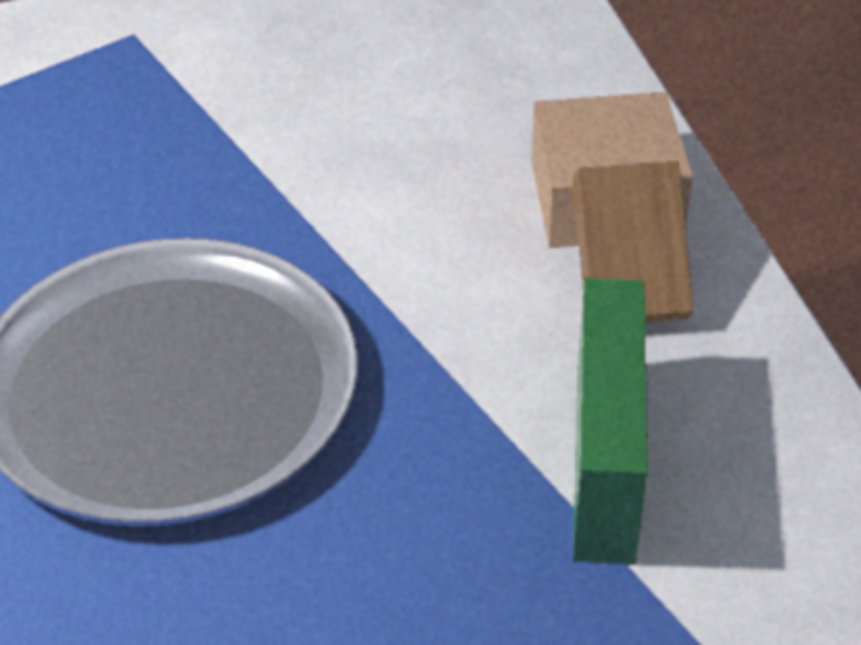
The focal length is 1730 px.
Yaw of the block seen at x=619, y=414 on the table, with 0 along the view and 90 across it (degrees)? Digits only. 5
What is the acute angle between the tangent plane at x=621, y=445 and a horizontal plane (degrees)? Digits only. 0
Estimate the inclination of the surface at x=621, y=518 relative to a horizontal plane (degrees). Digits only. 90
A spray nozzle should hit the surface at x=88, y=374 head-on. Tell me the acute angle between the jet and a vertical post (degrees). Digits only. 0
